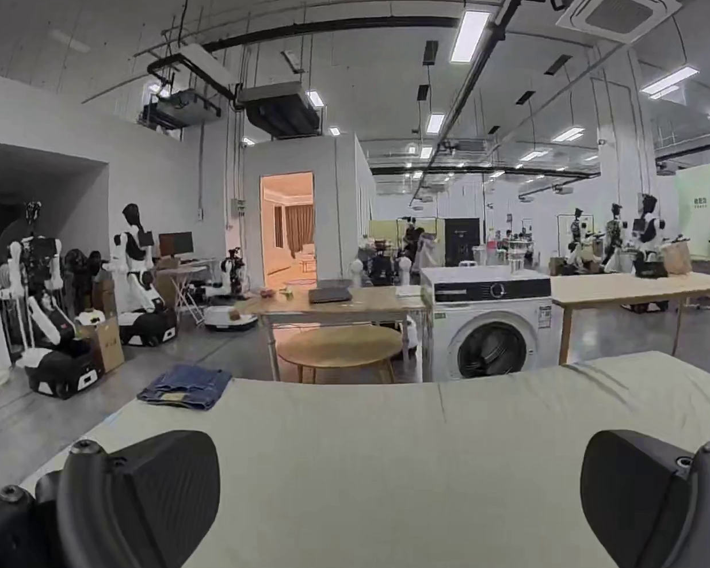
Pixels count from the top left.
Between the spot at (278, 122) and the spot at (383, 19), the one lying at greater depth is the spot at (278, 122).
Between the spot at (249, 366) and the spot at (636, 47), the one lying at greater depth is the spot at (636, 47).
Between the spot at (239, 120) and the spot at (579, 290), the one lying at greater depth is the spot at (239, 120).
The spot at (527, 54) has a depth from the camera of 5.49m.
